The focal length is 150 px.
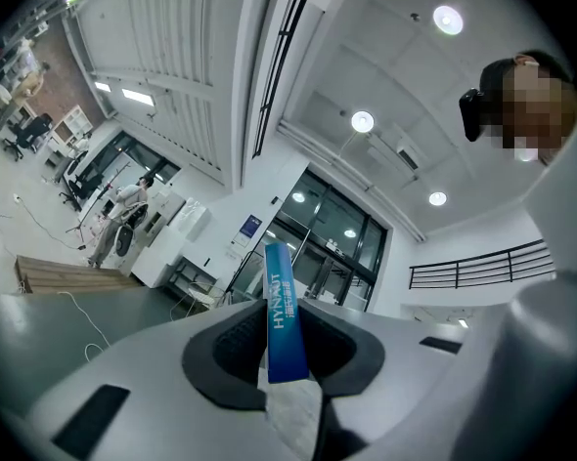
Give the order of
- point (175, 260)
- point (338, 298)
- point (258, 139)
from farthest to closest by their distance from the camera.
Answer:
point (338, 298) > point (258, 139) > point (175, 260)

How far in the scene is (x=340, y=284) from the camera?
350.9 centimetres

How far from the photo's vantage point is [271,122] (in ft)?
9.689

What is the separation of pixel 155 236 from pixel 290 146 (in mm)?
3807

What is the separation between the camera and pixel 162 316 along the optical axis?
4.190 ft

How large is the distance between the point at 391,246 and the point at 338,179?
2520mm

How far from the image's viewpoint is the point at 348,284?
3.486 meters

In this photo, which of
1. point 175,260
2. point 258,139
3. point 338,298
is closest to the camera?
point 175,260

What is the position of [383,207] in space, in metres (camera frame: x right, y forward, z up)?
(2.910, 4.080, 0.688)

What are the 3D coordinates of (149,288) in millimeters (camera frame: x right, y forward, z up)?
(-2045, 1580, -882)

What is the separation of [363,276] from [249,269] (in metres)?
2.961

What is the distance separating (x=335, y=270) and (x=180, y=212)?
3.566 m

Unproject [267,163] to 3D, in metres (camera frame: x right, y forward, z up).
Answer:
(-0.496, 3.342, 1.621)

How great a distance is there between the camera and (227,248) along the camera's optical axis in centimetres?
257.5

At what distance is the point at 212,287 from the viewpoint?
2258mm

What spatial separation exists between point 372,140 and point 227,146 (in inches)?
130.59

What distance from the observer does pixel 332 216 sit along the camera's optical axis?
3947 mm

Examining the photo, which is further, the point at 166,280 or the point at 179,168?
the point at 179,168

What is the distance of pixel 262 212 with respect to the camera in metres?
3.003

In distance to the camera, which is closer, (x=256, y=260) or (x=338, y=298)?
(x=256, y=260)

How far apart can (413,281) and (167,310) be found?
19.373 feet

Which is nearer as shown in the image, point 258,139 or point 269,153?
point 258,139

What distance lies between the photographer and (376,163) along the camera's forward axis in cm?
368.4
